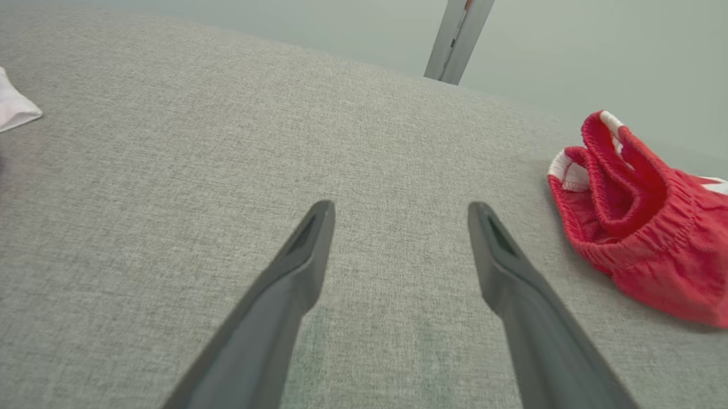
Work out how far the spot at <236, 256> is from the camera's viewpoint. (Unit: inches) 5.9 inches
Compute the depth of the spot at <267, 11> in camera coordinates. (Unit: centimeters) 56.5 centimeters
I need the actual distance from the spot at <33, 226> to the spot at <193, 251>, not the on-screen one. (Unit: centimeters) 6.6 centimeters
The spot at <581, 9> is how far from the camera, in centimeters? 53.0 centimeters
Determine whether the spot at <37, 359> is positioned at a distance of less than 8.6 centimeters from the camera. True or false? false
